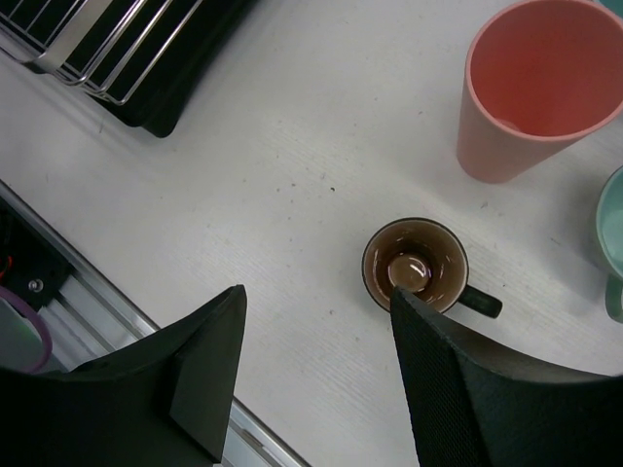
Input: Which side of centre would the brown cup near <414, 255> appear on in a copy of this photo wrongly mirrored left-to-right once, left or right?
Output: left
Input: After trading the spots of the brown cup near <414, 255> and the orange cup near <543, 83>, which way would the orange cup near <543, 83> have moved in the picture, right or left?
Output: left
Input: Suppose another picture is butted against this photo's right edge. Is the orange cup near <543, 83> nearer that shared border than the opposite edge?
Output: yes
